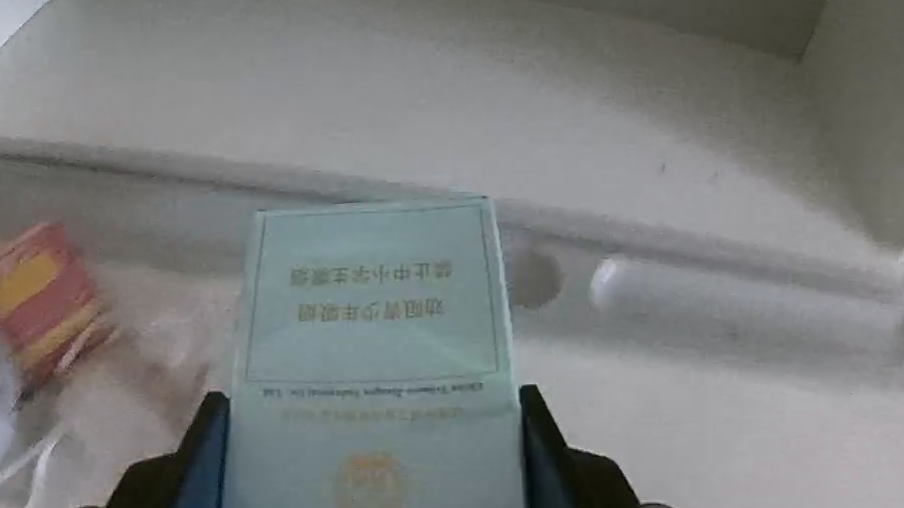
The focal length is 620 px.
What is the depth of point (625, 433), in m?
0.160
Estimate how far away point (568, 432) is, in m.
0.162
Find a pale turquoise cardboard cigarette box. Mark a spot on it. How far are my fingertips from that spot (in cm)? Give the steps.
Where the fingertips would meet: at (378, 434), depth ≈ 12.9 cm
Pale turquoise cardboard cigarette box: at (375, 432), depth ≈ 12.0 cm
Forward = object depth - fingertip depth = 12.0 - 12.9 = -0.9 cm
Right of the fingertips ≈ -0.1 cm
Down from the fingertips ≈ -0.3 cm
Total distance = sqrt(forward^2 + right^2 + down^2) = sqrt((-0.9)^2 + (-0.1)^2 + (-0.3)^2) = 1.0 cm
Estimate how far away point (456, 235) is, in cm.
15.0
